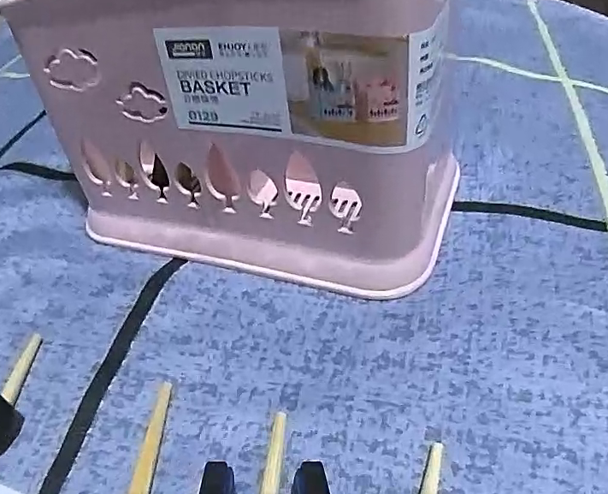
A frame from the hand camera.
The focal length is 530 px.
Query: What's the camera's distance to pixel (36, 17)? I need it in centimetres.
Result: The depth is 14.5 centimetres.
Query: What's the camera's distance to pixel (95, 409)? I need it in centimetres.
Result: The depth is 14.7 centimetres.
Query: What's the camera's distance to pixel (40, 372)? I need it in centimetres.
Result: The depth is 15.9 centimetres.
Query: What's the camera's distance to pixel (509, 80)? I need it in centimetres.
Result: The depth is 29.3 centimetres.
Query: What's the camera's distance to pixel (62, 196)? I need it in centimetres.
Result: The depth is 23.7 centimetres.
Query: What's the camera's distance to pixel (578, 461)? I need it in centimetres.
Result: The depth is 12.1 centimetres.
